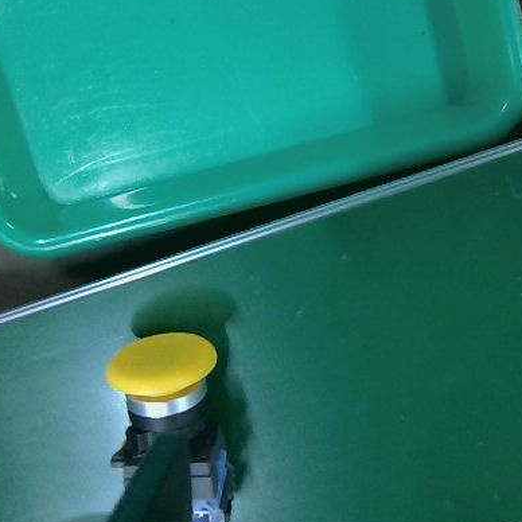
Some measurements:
1. Must the gripper travel right to line up horizontally with the yellow button, which stays where it is?
nope
2. From the yellow button at 163,365, in which camera directions and by how much does the green tray at 152,63 lie? Left/right, up/down, forward/back please.
left by 0.022 m, up by 0.125 m, forward by 0.066 m
